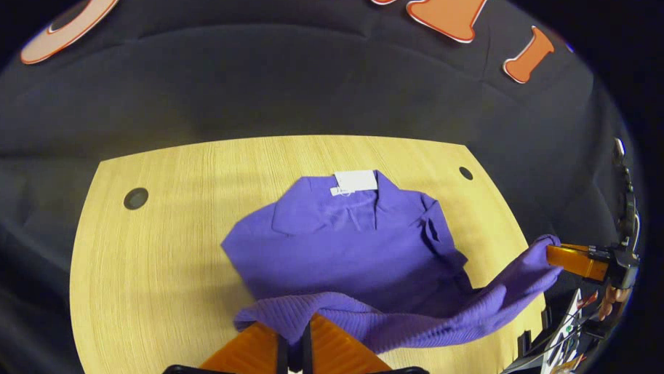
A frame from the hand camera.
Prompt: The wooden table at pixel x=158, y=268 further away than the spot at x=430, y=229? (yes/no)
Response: No.

